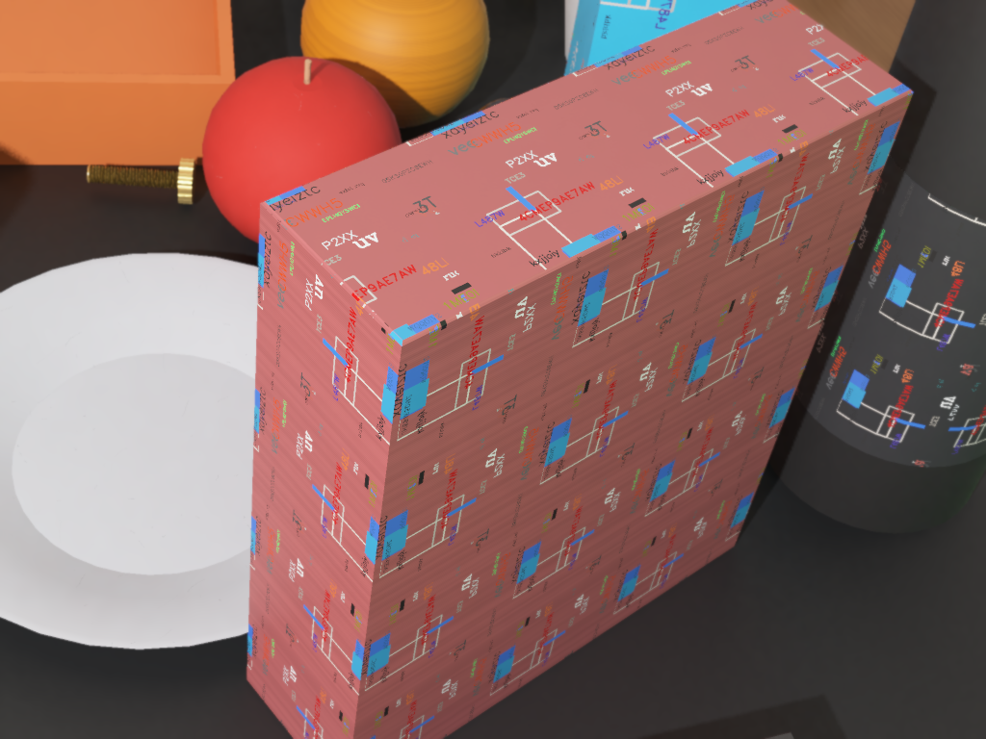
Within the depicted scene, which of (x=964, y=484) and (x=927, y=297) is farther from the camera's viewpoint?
(x=964, y=484)

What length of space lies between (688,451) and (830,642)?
0.114 m

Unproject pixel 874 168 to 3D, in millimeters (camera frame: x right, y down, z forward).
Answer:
(109, -57, 460)

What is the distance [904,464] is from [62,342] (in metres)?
0.316

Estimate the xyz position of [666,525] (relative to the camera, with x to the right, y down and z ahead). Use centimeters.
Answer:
(5.8, 5.2, 53.7)

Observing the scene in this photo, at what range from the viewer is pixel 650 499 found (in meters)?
0.512

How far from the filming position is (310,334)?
0.388 meters

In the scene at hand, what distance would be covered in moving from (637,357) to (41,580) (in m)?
0.226

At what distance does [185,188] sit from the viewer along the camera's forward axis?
2.210 feet

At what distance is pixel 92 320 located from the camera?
0.619m

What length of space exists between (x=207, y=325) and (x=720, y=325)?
0.796 ft

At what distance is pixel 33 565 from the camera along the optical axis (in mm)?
542

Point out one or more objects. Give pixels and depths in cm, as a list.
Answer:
- plate (128, 450): 58.8 cm

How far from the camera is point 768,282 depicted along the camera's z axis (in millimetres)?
463

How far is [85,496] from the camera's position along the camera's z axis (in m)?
0.572

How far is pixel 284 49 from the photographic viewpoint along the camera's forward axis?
76.7cm

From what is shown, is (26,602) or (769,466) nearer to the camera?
(26,602)

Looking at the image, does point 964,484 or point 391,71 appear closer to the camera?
point 964,484
